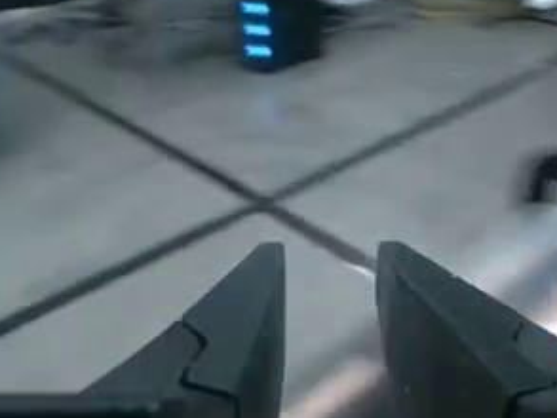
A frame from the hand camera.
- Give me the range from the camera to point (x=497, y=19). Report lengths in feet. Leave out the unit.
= 12.7
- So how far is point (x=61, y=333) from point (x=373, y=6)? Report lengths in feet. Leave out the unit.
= 11.4
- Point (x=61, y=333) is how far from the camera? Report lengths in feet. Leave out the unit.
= 5.3
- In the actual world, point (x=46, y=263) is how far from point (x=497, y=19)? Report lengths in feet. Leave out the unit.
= 10.6
